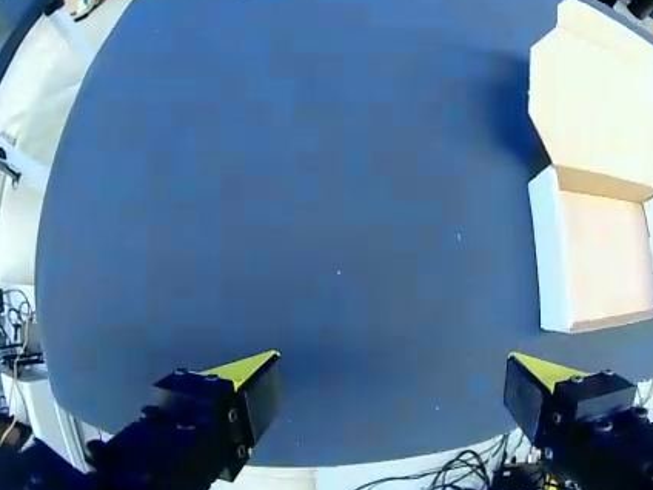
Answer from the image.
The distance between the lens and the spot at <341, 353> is 239 mm.
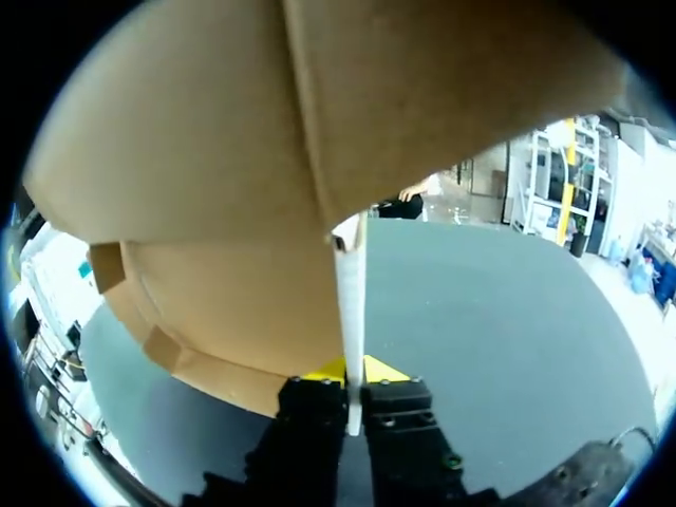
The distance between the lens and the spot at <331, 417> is 60 mm.
